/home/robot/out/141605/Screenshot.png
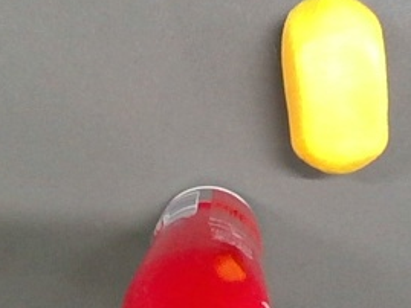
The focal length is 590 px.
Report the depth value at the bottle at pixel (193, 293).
6.9 in
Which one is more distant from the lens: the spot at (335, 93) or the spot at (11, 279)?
the spot at (11, 279)
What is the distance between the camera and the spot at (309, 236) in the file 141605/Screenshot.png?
12.0 in
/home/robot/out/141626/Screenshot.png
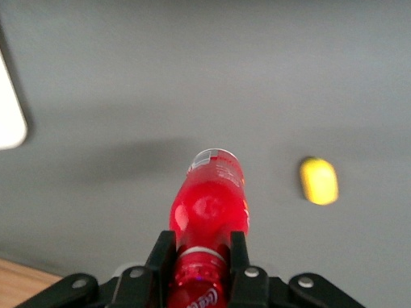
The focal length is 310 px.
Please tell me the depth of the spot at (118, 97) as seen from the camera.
18.7 in
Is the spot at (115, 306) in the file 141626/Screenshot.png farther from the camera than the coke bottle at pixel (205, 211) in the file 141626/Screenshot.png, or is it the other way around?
the coke bottle at pixel (205, 211) in the file 141626/Screenshot.png
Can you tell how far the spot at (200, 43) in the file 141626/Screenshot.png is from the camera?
17.6 in
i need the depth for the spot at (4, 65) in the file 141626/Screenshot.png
17.9 in
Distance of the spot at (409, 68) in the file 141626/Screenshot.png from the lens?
18.2 in
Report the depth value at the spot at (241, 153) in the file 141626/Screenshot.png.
20.1 in
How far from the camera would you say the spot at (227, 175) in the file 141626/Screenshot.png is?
8.3 in
